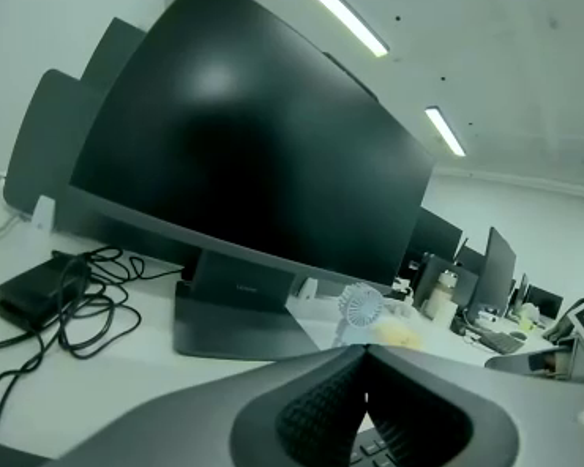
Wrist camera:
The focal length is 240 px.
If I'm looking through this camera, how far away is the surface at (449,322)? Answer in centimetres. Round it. About 73 centimeters
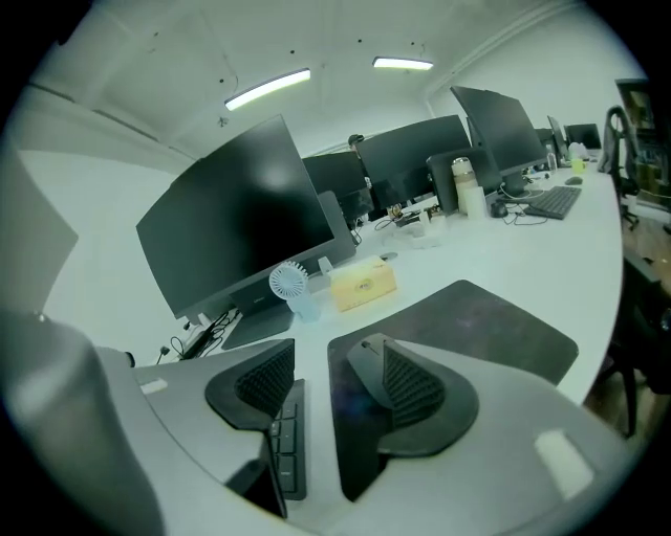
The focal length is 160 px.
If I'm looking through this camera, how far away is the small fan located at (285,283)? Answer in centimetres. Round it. About 29 centimeters
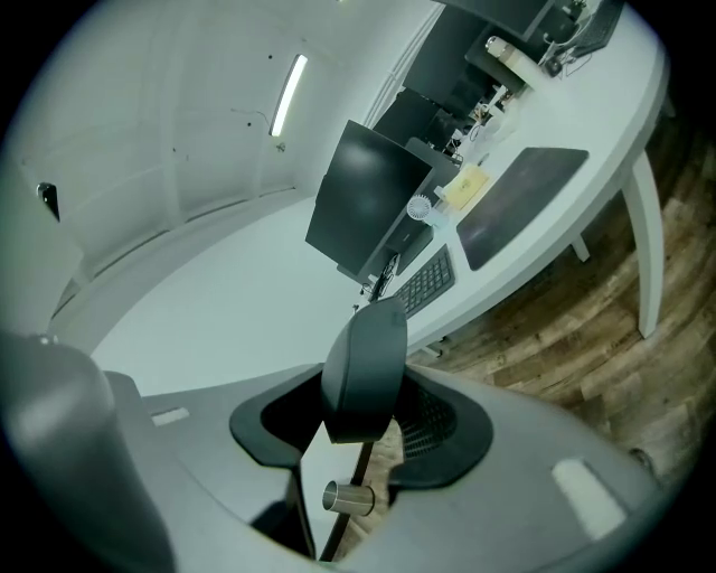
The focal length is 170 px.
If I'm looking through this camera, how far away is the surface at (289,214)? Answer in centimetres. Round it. About 275 centimeters
